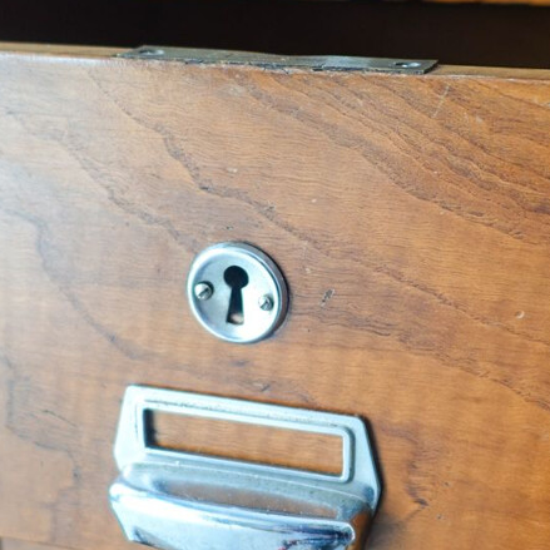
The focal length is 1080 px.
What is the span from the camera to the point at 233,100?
30cm

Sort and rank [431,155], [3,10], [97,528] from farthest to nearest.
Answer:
[3,10] > [97,528] > [431,155]

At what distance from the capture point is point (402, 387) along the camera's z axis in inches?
12.5

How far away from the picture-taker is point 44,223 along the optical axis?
0.33m

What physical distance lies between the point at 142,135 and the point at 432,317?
10 cm

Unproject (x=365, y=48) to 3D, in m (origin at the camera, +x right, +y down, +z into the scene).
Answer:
(0.05, -0.11, 0.55)

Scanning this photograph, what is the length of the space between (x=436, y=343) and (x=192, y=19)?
1.05 ft

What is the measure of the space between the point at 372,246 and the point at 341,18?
0.28 meters

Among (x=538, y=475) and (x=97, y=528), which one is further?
(x=97, y=528)

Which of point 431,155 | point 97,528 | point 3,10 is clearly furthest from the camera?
point 3,10

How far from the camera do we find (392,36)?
1.78ft

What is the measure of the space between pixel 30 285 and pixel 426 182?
0.13 m

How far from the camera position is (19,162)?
32cm

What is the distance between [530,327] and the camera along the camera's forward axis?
0.98 ft

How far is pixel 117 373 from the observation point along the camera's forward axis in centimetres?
34

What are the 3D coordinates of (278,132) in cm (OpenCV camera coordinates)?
(0, -4, 30)

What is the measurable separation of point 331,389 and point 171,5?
1.03 feet

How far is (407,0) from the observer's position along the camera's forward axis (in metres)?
0.46

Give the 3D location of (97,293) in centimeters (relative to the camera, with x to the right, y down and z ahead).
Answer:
(-6, 1, 33)

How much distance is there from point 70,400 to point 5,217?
0.21ft

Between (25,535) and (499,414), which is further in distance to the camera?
(25,535)

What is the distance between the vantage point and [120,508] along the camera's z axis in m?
0.35

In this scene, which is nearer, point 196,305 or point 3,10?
point 196,305
